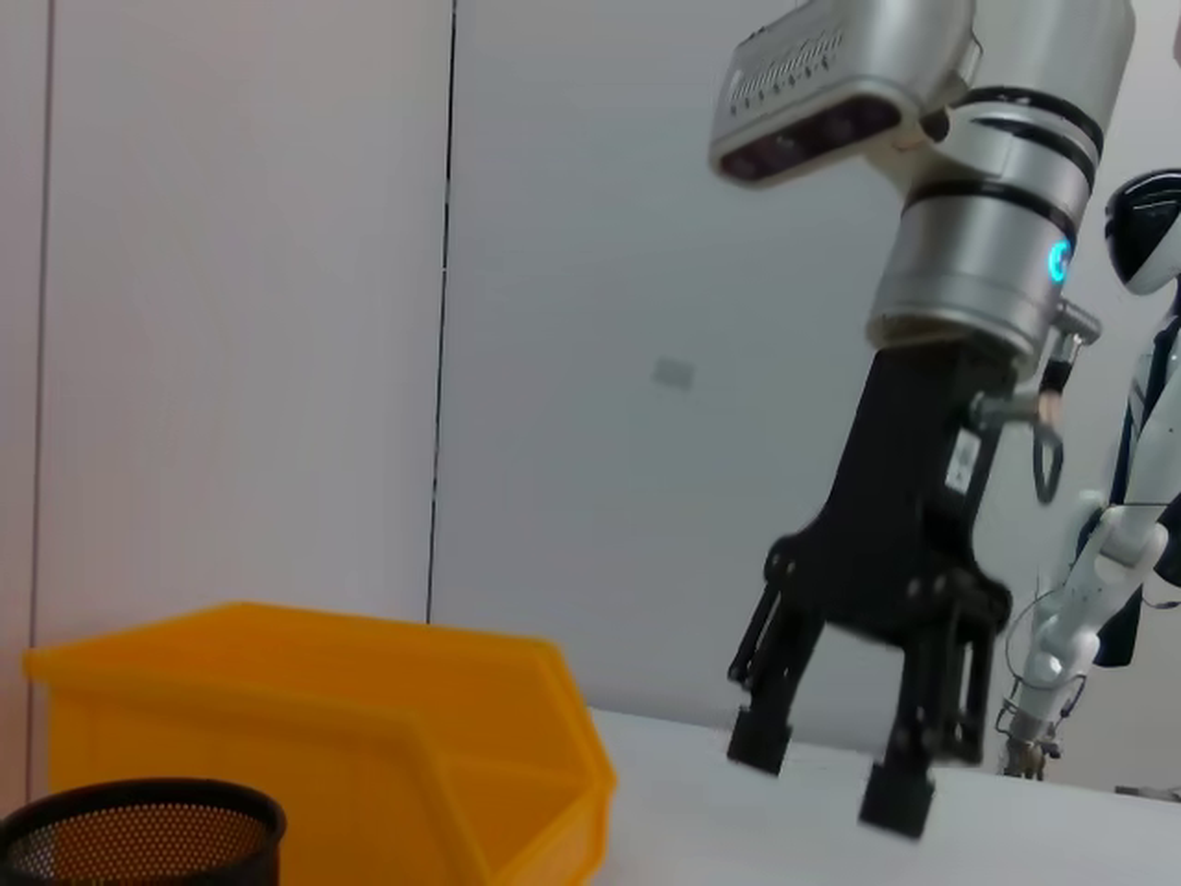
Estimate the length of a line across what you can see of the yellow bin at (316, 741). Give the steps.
Physical size ≈ 23.4 cm
Edges: (47, 744), (602, 744)
Size in the image = 602 − 47 = 555 px
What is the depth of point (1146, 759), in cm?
226.2
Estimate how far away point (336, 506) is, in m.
0.781
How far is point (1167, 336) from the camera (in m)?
1.850
